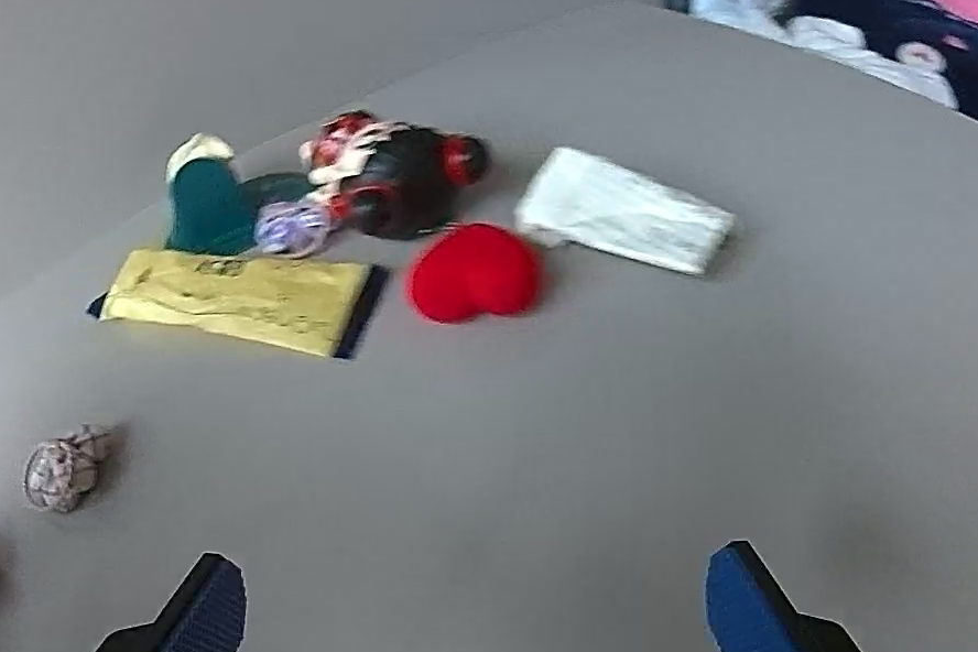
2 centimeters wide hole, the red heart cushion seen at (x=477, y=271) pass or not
no
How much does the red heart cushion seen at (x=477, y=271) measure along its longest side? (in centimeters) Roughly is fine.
approximately 5 centimeters
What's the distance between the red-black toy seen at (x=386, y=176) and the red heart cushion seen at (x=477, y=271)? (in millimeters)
approximately 61 millimeters
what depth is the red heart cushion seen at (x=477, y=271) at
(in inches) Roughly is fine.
approximately 10 inches
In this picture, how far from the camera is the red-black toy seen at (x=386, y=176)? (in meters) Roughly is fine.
approximately 0.26 meters
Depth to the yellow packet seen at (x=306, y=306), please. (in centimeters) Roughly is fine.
approximately 27 centimeters
